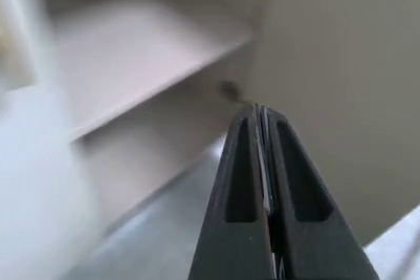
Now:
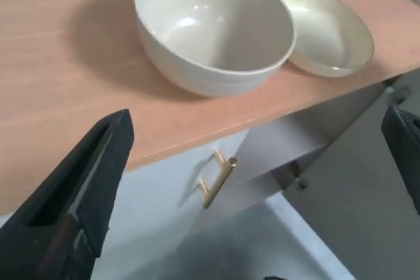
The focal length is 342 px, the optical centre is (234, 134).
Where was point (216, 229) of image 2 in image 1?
hidden
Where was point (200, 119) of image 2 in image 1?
out of view
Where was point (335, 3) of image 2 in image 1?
out of view
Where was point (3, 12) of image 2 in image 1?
out of view
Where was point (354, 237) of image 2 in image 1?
[387, 177]
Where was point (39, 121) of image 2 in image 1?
out of view
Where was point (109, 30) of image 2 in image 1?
out of view
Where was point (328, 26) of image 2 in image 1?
out of view
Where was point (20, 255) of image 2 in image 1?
on the gripper
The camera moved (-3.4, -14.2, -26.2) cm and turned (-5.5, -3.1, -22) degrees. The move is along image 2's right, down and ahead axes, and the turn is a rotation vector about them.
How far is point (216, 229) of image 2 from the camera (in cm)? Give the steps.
Same point in image 1: hidden, so can't triangulate
Depth ≈ 102.2 cm
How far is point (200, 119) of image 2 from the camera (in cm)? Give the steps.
Same point in image 1: out of view, so can't triangulate
Depth ≈ 30.8 cm
